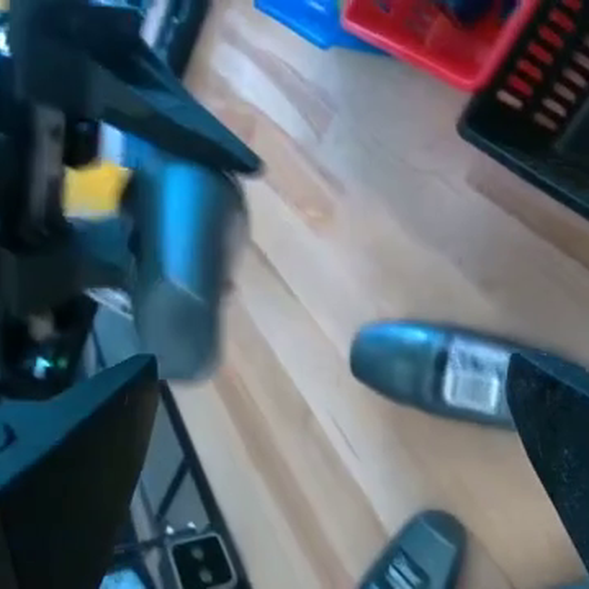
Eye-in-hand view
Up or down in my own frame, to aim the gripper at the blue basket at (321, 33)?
Go up.
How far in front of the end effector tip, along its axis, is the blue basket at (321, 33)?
Something like 10.4 inches.
